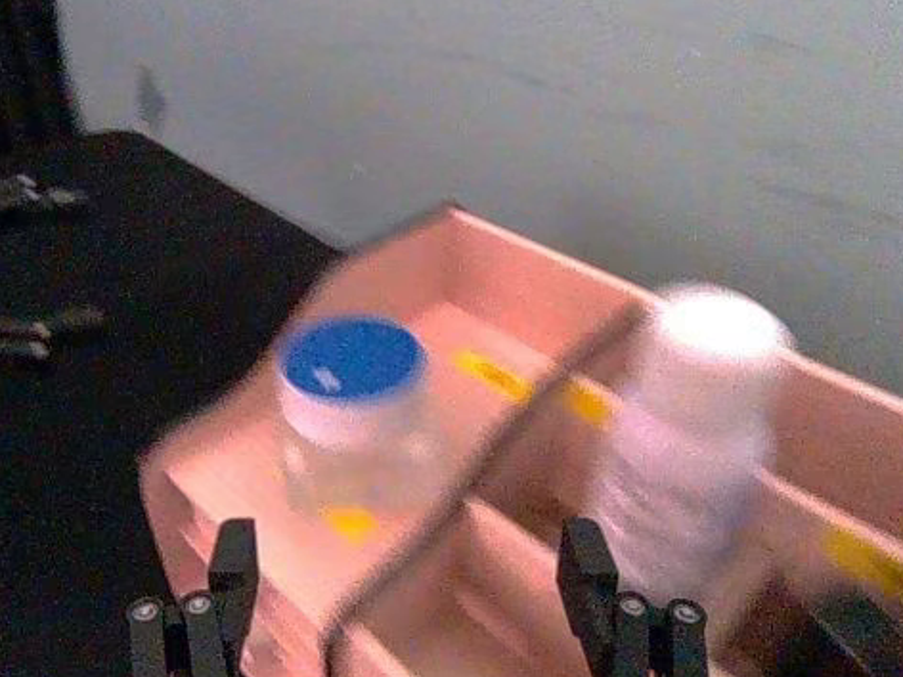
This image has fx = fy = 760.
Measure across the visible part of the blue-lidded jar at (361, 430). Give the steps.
Real size ~ 7.3 cm
Edges: (357, 316), (364, 505)
Size in the image = sqrt((364 - 357)**2 + (505 - 316)**2) = 189 px
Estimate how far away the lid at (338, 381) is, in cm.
25.0
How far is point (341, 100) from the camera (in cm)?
55.2
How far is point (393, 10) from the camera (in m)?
0.48
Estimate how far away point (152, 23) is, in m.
0.73
